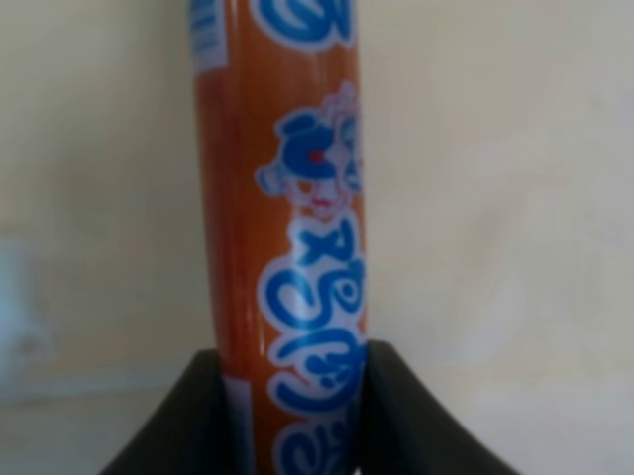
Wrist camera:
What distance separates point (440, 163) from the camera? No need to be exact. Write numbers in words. Twenty centimetres.
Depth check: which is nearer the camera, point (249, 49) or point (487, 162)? Point (249, 49).
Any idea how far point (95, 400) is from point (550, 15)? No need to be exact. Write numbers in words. Twenty centimetres.
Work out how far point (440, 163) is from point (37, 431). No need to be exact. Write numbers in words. Sixteen centimetres.
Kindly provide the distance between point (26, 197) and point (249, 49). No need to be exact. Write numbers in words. Fifteen centimetres.
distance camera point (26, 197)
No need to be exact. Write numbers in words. Twenty-one centimetres.
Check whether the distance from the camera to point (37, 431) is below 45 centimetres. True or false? True.
